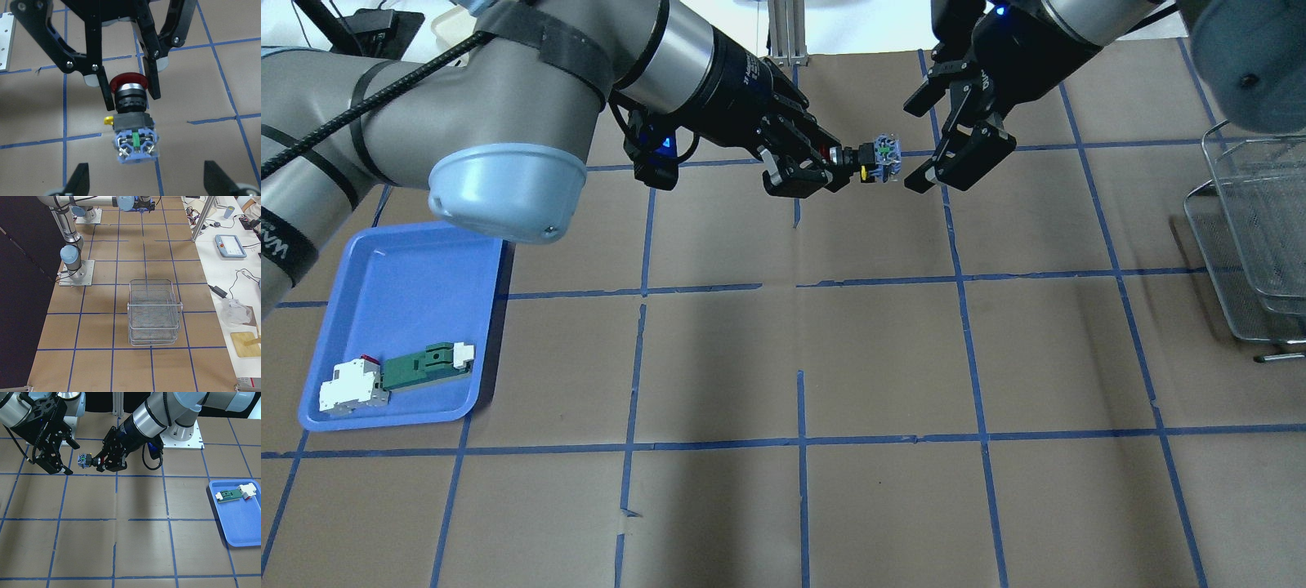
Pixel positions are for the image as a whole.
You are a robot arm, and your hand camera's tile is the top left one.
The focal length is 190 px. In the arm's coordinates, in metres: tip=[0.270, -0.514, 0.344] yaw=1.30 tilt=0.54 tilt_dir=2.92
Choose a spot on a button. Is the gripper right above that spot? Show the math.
Button: at (132, 124)
Where the gripper would land: (145, 166)
Gap right in the picture ≈ -0.009 m
Gap up in the picture ≈ 0.028 m
Picture right, in the arm's axes = (cos(yaw), sin(yaw)) = (cos(1.30), sin(1.30)) = (0.267, 0.964)
Picture up, in the arm's axes = (-sin(yaw), cos(yaw)) = (-0.964, 0.267)
Move = gap right * picture right + gap up * picture up = -0.009 * (0.267, 0.964) + 0.028 * (-0.964, 0.267) = (-0.029, -0.001) m
Goal = tip + move = (0.270, -0.514) + (-0.029, -0.001) = (0.241, -0.515) m
Distance to move = sqrt((-0.029)^2 + (-0.001)^2) = 0.029 m
Lined up (within 0.02 m)? 0.029 >= 0.02, so no
